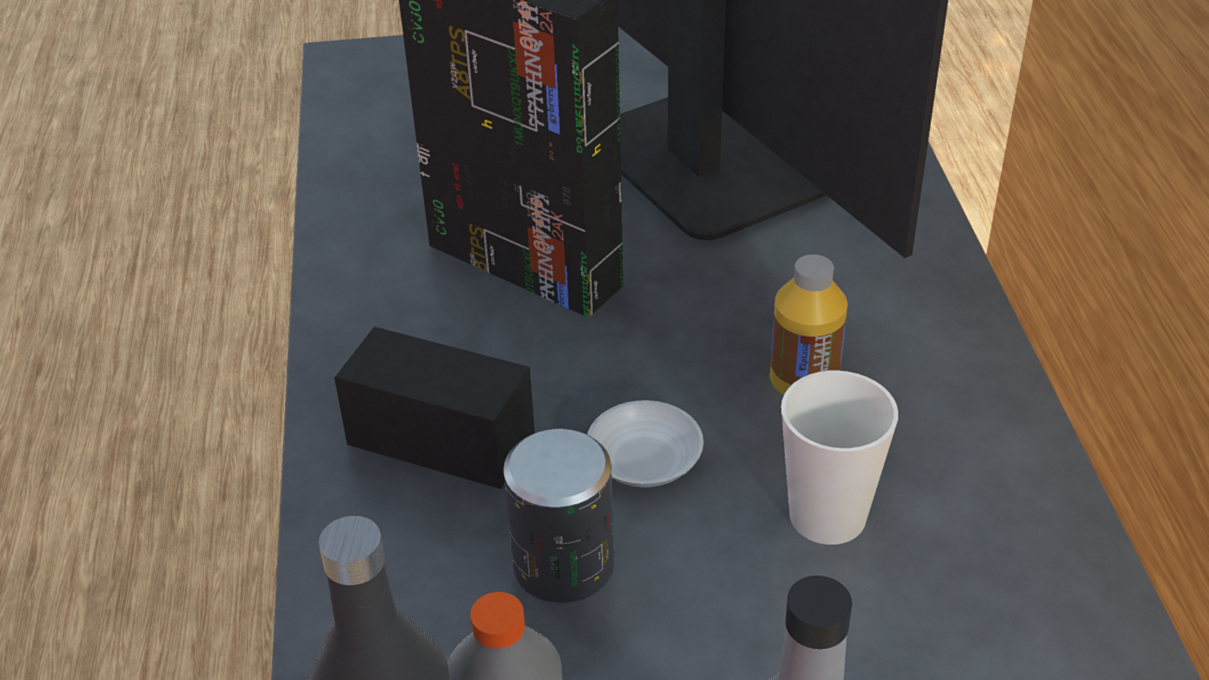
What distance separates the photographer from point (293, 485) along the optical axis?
3.871 feet

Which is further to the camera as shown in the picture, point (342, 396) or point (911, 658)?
point (342, 396)

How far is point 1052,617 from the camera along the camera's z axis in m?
1.068

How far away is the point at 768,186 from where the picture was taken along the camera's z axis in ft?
4.740

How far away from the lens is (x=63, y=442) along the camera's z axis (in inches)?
91.77

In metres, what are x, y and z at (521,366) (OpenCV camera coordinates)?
(-0.064, 0.020, 1.165)

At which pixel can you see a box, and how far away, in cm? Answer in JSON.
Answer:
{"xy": [434, 405], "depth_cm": 113.7}

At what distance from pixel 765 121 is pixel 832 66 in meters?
0.131

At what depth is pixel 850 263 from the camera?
1370mm

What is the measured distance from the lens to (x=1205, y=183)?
1.405 m

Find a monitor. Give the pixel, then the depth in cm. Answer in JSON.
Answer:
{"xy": [795, 99], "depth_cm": 131.1}

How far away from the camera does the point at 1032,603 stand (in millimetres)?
1077

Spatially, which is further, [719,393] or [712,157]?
[712,157]

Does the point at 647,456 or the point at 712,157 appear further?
the point at 712,157

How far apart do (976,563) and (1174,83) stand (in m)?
0.598

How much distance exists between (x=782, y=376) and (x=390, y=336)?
0.317 metres

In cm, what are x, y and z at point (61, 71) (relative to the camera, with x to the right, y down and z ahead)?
(-113.0, -56.0, 315.3)

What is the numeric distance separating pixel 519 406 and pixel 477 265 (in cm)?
24.6

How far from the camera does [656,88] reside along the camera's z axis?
62.93 inches
